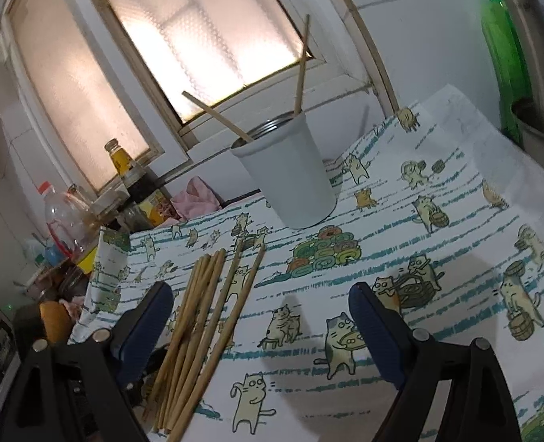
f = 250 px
farther from lens, the point at (323, 64) or the point at (382, 313): The point at (323, 64).
farther from lens, the point at (145, 132) or the point at (283, 213): The point at (145, 132).
the point at (219, 290) camera distance: 26.6 cm.
the point at (419, 170) camera range: 24.0 cm.
distance camera to the point at (366, 199): 26.5 cm.
